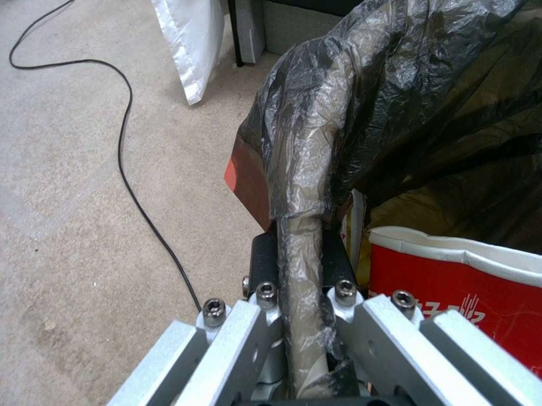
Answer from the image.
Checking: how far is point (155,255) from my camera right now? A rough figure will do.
0.58 metres
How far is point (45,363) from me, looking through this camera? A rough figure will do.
0.48 metres
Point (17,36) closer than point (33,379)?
nope
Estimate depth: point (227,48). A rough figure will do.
1.00 metres
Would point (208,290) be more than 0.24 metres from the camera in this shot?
yep
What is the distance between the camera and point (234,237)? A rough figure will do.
0.59 metres
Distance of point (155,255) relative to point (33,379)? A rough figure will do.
0.25 metres
